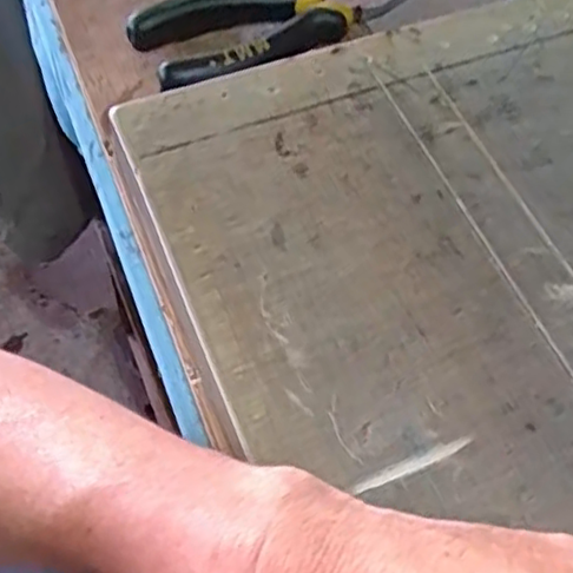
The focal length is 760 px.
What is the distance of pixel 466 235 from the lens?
315mm

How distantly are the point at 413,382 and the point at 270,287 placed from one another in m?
0.07

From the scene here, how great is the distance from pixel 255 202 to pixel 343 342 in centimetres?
7.4

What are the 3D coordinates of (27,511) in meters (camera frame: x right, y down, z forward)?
(-0.075, 0.065, 0.225)

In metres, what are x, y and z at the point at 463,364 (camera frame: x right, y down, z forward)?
(0.066, 0.029, 0.284)

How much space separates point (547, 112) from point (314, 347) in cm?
16.5

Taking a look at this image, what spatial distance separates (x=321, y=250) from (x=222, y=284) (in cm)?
4.3

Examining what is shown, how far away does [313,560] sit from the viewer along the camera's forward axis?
18.8cm

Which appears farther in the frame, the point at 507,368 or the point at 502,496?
the point at 507,368

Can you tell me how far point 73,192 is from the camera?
2.443 ft

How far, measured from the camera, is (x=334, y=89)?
0.36m

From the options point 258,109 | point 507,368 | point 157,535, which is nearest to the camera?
point 157,535

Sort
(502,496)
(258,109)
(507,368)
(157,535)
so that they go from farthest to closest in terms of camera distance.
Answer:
1. (258,109)
2. (507,368)
3. (502,496)
4. (157,535)

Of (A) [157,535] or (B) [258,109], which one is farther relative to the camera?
(B) [258,109]

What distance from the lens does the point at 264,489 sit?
20.9cm

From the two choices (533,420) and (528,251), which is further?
(528,251)

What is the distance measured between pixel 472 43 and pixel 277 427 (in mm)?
224

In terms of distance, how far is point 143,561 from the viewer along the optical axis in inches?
7.90

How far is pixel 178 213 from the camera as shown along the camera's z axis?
0.32 m

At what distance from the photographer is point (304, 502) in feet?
0.67

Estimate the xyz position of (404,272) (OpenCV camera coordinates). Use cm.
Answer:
(4.8, -0.5, 30.5)

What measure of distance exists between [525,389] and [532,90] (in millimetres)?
158

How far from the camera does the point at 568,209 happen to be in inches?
12.64
